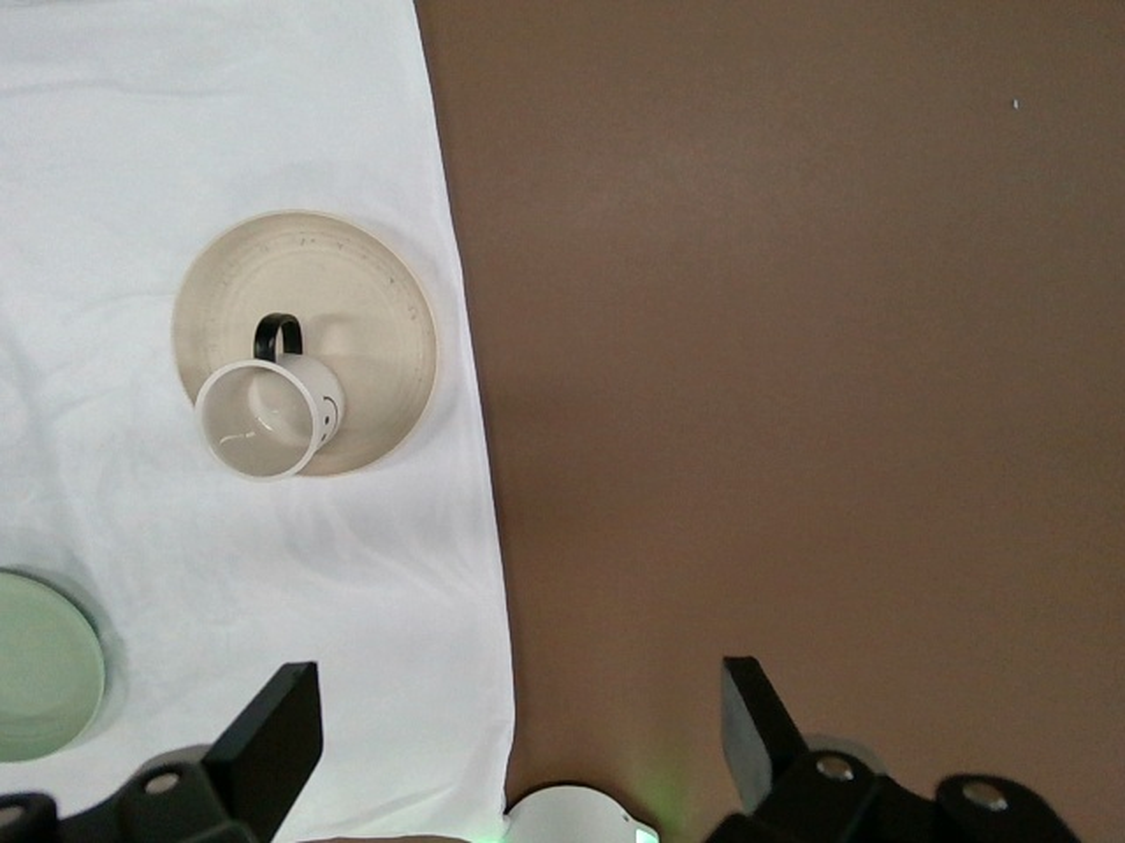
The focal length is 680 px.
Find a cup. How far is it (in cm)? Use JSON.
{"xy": [271, 408], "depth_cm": 59.7}
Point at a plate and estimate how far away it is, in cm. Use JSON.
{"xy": [306, 264], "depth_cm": 57.5}
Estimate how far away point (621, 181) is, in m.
0.569
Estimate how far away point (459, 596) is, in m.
0.638
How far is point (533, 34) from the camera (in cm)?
54.6
